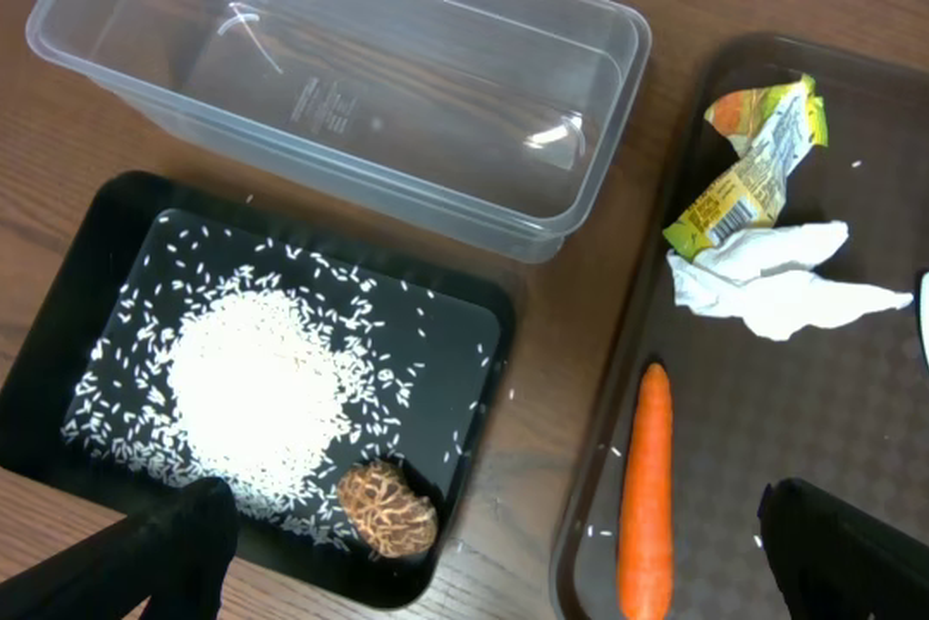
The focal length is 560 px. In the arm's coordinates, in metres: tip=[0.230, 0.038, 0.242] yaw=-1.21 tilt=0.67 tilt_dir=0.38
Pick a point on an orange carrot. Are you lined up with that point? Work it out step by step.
Orange carrot: at (645, 553)
Spot straight below the gripper: (506, 453)
Error right in the picture ~ 0.076 m
Error up in the picture ~ -0.052 m
Picture right, in the arm's axes = (cos(yaw), sin(yaw)) = (cos(-1.21), sin(-1.21)) = (0.353, -0.936)
Picture up, in the arm's axes = (-sin(yaw), cos(yaw)) = (0.936, 0.353)
Move = error right * picture right + error up * picture up = 0.076 * (0.353, -0.936) + (-0.052) * (0.936, 0.353) = (-0.022, -0.089) m
New position = tip + move = (0.230, 0.038) + (-0.022, -0.089) = (0.208, -0.051) m
Distance to move = sqrt((-0.022)**2 + (-0.089)**2) = 0.092 m
Lined up (within 0.02 m)? 0.092 >= 0.02, so no
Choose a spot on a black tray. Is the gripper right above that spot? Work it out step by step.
Black tray: at (386, 584)
Spot straight below the gripper: (506, 453)
Error right in the picture ~ -0.069 m
Error up in the picture ~ -0.075 m
Picture right, in the arm's axes = (cos(yaw), sin(yaw)) = (cos(-1.21), sin(-1.21)) = (0.353, -0.936)
Picture up, in the arm's axes = (-sin(yaw), cos(yaw)) = (0.936, 0.353)
Move = error right * picture right + error up * picture up = -0.069 * (0.353, -0.936) + (-0.075) * (0.936, 0.353) = (-0.095, 0.038) m
New position = tip + move = (0.230, 0.038) + (-0.095, 0.038) = (0.135, 0.076) m
Distance to move = sqrt((-0.095)**2 + 0.038**2) = 0.102 m
Lined up (within 0.02 m)? 0.102 >= 0.02, so no
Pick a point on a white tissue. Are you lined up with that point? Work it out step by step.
White tissue: at (749, 281)
Spot straight below the gripper: (506, 453)
Error right in the picture ~ 0.142 m
Error up in the picture ~ 0.099 m
Picture right, in the arm's axes = (cos(yaw), sin(yaw)) = (cos(-1.21), sin(-1.21)) = (0.353, -0.936)
Picture up, in the arm's axes = (-sin(yaw), cos(yaw)) = (0.936, 0.353)
Move = error right * picture right + error up * picture up = 0.142 * (0.353, -0.936) + 0.099 * (0.936, 0.353) = (0.143, -0.098) m
New position = tip + move = (0.230, 0.038) + (0.143, -0.098) = (0.373, -0.060) m
Distance to move = sqrt(0.143**2 + (-0.098)**2) = 0.173 m
Lined up (within 0.02 m)? 0.173 >= 0.02, so no
